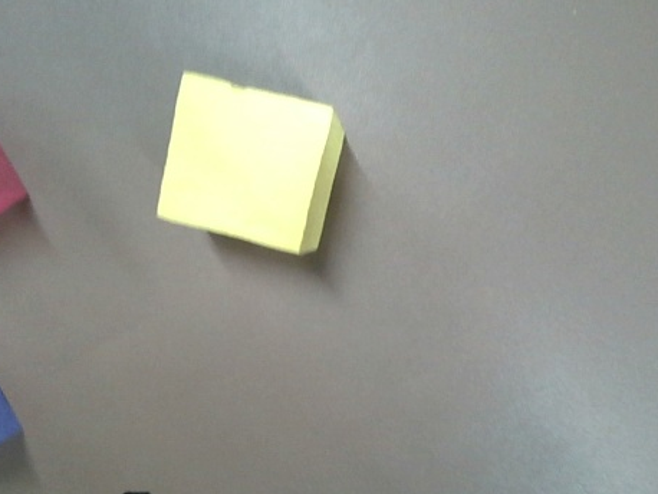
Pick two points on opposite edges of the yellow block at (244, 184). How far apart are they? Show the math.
Physical span ≈ 5.8 cm
Opposite edges: (232, 235), (266, 93)
Span in the image = √((266 - 232)² + (235 - 93)²) = 146 px
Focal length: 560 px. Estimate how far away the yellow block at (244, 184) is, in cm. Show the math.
Distance from the camera = focal length × physical span / span in the image = 560 × 5.8 / 146 = 22.2 cm
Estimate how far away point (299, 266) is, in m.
0.289
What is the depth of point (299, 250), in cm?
22.9
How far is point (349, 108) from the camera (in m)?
0.276
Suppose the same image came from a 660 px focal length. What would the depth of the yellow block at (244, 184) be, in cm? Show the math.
Distance from the camera = focal length × physical span / span in the image = 660 × 5.8 / 146 = 26.2 cm
